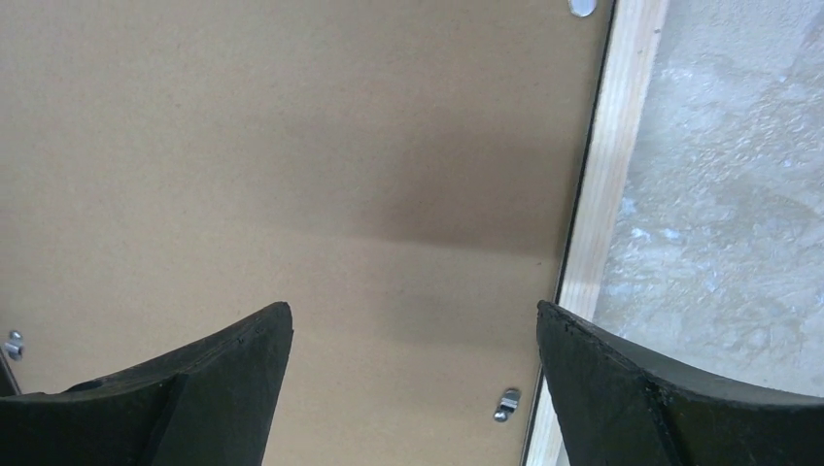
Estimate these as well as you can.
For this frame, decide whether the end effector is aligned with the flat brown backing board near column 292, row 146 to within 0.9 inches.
No.
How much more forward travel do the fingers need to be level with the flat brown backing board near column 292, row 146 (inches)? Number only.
3
